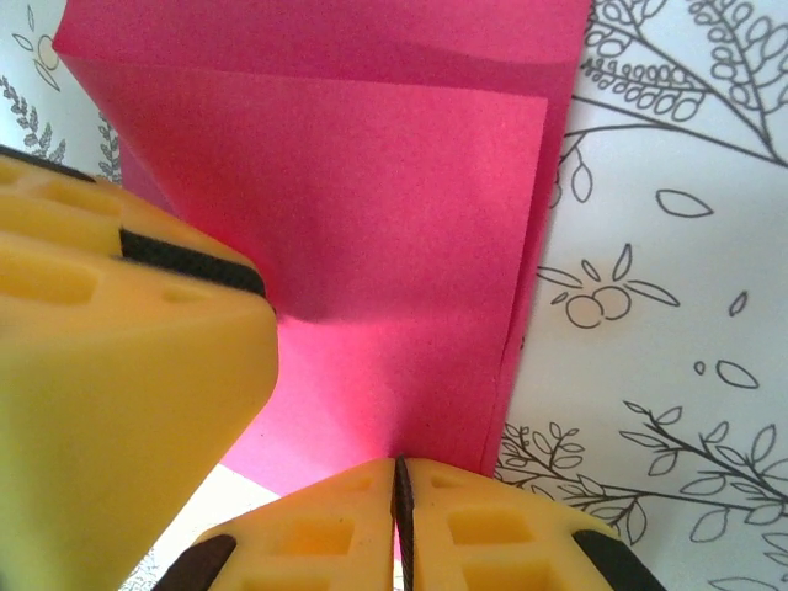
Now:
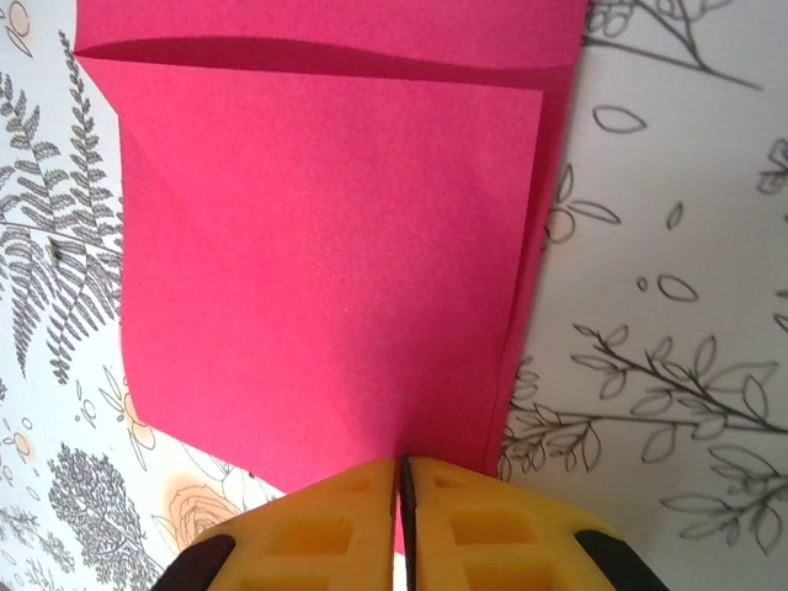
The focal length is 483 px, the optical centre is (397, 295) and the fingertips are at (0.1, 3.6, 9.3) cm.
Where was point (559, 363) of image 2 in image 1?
[606, 437]
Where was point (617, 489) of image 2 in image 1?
[662, 565]
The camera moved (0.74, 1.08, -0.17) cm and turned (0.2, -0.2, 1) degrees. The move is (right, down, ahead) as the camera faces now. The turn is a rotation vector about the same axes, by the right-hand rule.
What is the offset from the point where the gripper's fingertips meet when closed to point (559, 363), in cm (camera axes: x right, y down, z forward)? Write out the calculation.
Same point in image 1: (606, 437)
Lens distortion: small
With the camera's turn undone = (606, 437) rotated by (-0.2, 0.2, -1) degrees = (611, 435)
Disparity in y = 435 - 363 = 72 px
Pixels from centre = 435 - 295 = 140 px
Depth = (focal length × move down - pixels from centre × move ahead) / disparity = (483 × 1.08 - 140 × (-0.17)) / 72 = (521.64 - (-23.8)) / 72 = 545.44 / 72 = 7.6 cm
Right of the camera = (x - centre x) × depth / focal length = (559 - 397) × 7.6 / 483 = 2.5 cm
Down from the camera = (y - centre y) × depth / focal length = (363 - 295) × 7.6 / 483 = 1.1 cm
From the fingertips = (right, down, depth) - fingertips = (2.5, 1.1, 7.6) - (0.1, 3.6, 9.3) = (2.4, -2.5, -1.7) cm
If I closed now, would that point be between the fingertips? no
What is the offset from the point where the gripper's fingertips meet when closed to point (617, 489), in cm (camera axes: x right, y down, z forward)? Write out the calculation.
Same point in image 1: (662, 565)
Lens distortion: small
With the camera's turn undone = (662, 565) rotated by (-0.2, 0.2, -1) degrees = (669, 563)
Disparity in y = 563 - 489 = 74 px
Pixels from centre = 563 - 295 = 268 px
Depth = (focal length × move down - pixels from centre × move ahead) / disparity = (483 × 1.08 - 268 × (-0.17)) / 74 = (521.64 - (-45.56)) / 74 = 567.2 / 74 = 7.7 cm
Right of the camera = (x - centre x) × depth / focal length = (617 - 397) × 7.7 / 483 = 3.5 cm
Down from the camera = (y - centre y) × depth / focal length = (489 - 295) × 7.7 / 483 = 3.1 cm
From the fingertips = (right, down, depth) - fingertips = (3.5, 3.1, 7.7) - (0.1, 3.6, 9.3) = (3.4, -0.5, -1.6) cm
If I closed now, would that point be between the fingertips? maybe
